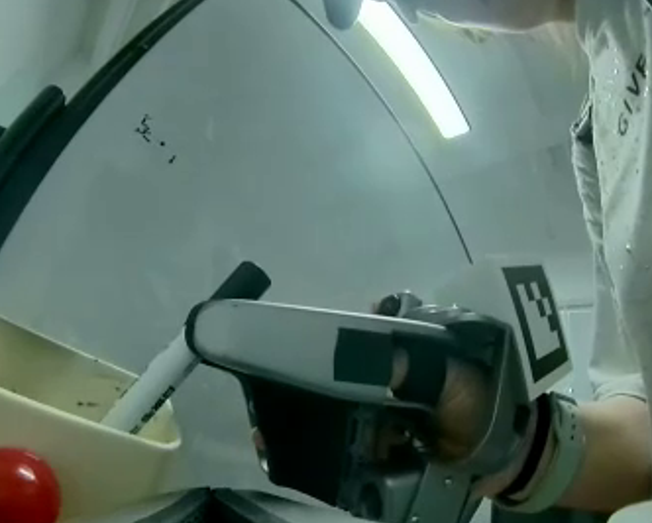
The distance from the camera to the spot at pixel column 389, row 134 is 72.8 centimetres.
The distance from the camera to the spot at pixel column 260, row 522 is 6.2 centimetres.
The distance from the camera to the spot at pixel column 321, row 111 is 48.6 centimetres.
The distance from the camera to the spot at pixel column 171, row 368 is 10.6 centimetres.
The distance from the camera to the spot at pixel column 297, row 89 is 45.0 centimetres.
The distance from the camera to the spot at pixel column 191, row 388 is 19.9 centimetres.
